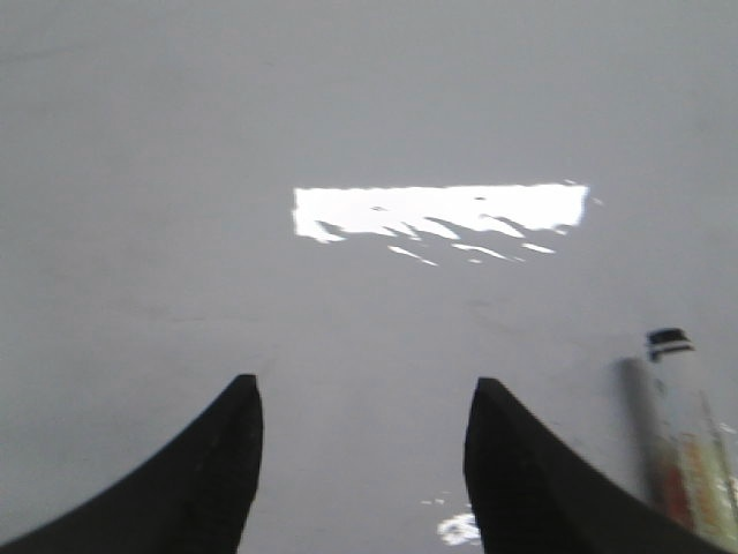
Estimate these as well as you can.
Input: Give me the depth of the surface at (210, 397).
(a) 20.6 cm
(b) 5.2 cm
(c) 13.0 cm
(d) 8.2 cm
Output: (a)
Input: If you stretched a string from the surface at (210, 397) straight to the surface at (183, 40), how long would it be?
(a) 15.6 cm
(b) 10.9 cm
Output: (a)
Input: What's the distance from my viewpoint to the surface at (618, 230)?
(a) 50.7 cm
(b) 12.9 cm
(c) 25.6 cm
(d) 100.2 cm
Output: (c)
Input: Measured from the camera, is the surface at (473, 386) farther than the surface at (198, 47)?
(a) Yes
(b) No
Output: (b)
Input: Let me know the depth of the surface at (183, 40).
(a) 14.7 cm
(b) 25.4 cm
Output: (b)
